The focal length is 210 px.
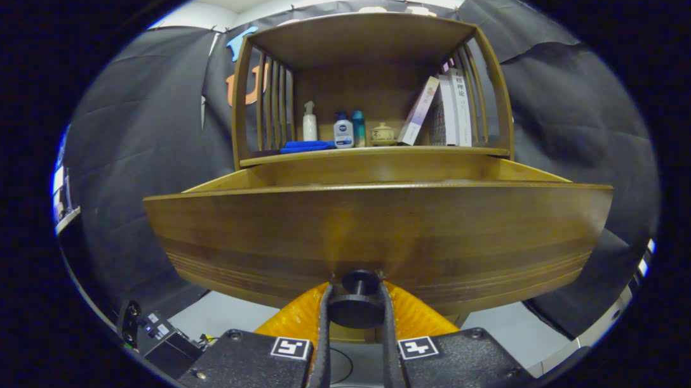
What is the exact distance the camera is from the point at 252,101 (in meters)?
0.926

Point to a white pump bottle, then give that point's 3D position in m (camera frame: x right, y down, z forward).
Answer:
(310,123), at (-0.116, -0.263, 0.618)

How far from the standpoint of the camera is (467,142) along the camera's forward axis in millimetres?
445

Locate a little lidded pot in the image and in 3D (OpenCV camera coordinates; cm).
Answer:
(383, 134), at (10.9, -20.4, 57.3)

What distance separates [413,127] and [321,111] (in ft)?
1.091

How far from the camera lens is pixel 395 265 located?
14.2 cm

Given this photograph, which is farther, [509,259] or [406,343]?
[509,259]

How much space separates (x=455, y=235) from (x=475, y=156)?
26.8cm

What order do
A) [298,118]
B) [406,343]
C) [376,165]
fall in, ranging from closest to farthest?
[406,343] < [376,165] < [298,118]

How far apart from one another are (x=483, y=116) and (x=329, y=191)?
0.451m

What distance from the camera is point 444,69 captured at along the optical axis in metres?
0.506

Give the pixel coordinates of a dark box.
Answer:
[157,335]

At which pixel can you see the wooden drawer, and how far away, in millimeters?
(379, 232), 137 millimeters

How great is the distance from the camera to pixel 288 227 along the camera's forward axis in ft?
0.469

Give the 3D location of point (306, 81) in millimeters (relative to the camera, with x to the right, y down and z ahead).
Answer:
(-147, -464, 614)

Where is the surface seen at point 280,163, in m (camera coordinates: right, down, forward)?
(-0.122, -0.067, 0.365)

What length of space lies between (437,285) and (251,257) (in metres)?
0.161

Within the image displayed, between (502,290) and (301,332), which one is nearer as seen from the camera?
(301,332)

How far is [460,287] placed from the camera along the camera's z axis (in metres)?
0.143

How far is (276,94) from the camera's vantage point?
1.664 ft

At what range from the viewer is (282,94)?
0.549 metres
